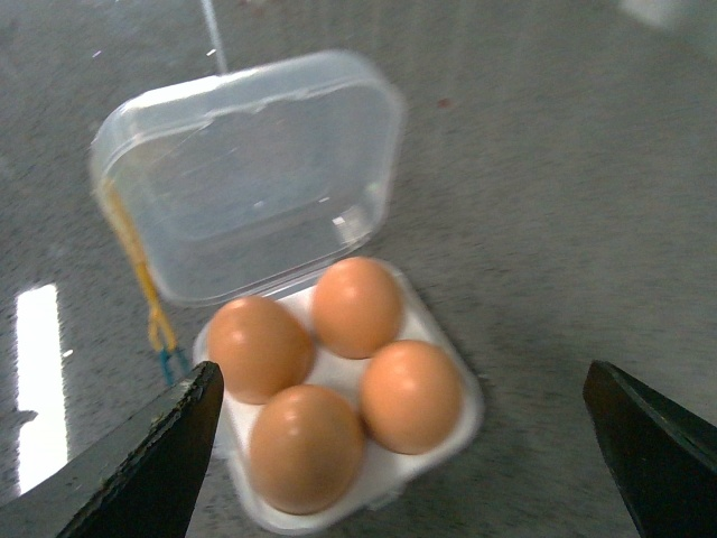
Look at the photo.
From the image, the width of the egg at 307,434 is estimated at 4.0cm.
